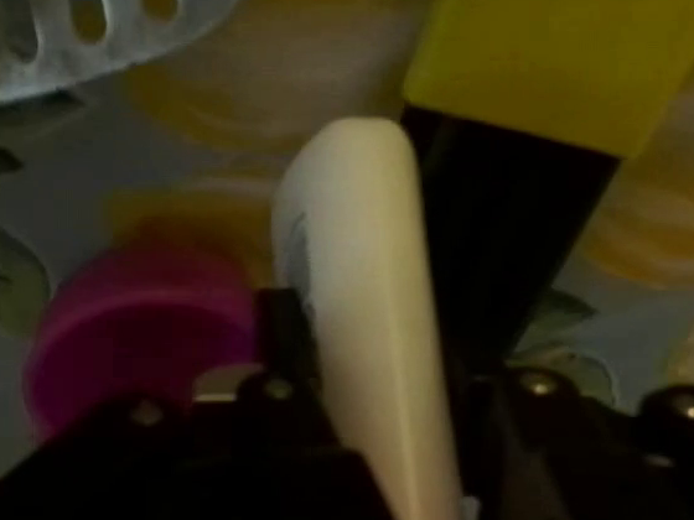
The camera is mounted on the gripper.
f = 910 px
Report the depth value at the bottle at pixel 371,280. (in inches) Roughly is fine. Just the number.
=> 6
How far is the pink cup at pixel 130,328 from the bottle at pixel 371,280? (in inches) Roughly is fine. Just the number.
=> 3
Can you tell how far the slotted metal spatula at pixel 56,19 is from the camera? (in inches) Roughly is fine. Just the number.
=> 6
Length of the straight line joining the slotted metal spatula at pixel 56,19 and point 304,78? (in inches) Roughly is fine. Just the number.
=> 2
does the pink cup at pixel 130,328 sit further than 20 inches away from the lens
Yes or no?
=> no
What's the as-the-crow-flies distance from point 399,8 to point 83,48? (in inches) Roughly is fine. Just the number.
=> 3
